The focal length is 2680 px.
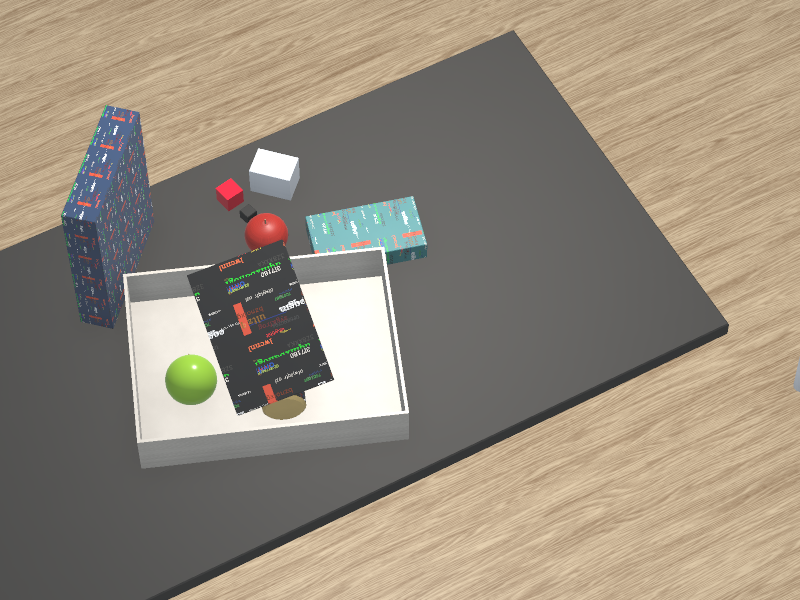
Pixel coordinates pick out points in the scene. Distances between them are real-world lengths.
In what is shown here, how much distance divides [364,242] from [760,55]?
5.245 feet

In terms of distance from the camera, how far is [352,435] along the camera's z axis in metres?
3.966

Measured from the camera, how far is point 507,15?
5.537 metres

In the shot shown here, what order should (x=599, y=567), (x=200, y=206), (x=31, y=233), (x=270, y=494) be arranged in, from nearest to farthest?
(x=270, y=494), (x=200, y=206), (x=599, y=567), (x=31, y=233)

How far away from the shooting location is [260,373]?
12.954 feet

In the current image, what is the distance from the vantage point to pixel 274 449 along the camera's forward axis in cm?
397.1

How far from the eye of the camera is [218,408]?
13.199ft

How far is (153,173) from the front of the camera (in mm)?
5314

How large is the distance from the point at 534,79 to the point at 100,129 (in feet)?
2.580

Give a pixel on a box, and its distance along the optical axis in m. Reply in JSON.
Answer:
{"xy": [274, 174], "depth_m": 4.201}

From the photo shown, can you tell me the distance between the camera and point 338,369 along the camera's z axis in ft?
13.323

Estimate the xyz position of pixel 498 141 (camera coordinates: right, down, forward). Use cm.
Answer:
(15.8, -25.5, 430.3)

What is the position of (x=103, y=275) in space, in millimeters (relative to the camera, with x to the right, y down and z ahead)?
(-441, -36, 3984)

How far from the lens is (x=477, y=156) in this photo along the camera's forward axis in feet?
14.064

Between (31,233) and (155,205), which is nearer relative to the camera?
(155,205)

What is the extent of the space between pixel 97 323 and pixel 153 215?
0.210 metres

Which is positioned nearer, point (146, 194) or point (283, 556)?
point (146, 194)

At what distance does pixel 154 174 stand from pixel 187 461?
4.728 ft
